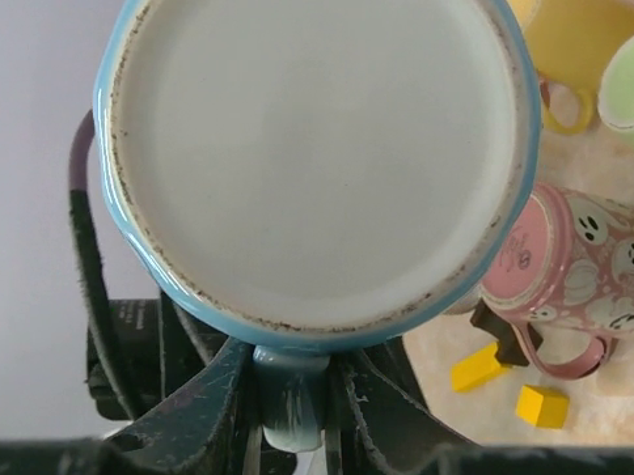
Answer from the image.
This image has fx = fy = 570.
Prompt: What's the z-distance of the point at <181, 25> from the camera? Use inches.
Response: approximately 3.8 inches

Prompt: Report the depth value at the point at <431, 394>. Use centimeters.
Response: approximately 60.3 centimeters

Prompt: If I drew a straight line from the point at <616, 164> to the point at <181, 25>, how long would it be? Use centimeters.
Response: approximately 42.1 centimeters

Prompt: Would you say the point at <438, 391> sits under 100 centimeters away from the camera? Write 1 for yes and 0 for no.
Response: 1

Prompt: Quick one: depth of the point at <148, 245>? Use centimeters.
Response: approximately 9.5 centimeters

